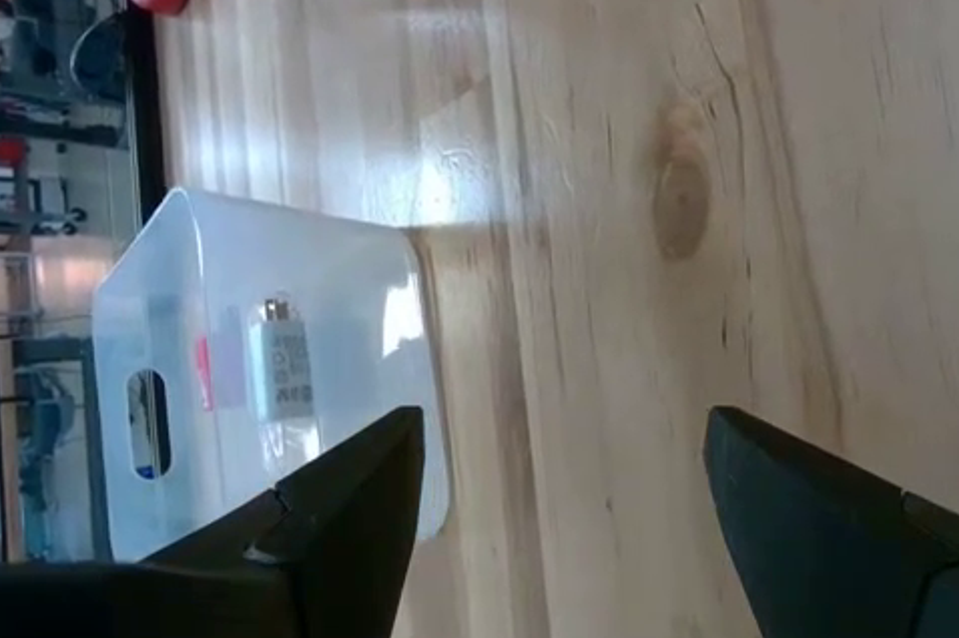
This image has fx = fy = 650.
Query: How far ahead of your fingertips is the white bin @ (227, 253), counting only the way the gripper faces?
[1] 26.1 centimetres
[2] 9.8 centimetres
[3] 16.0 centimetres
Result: [2] 9.8 centimetres
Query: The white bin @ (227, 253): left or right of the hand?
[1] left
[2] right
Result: [1] left
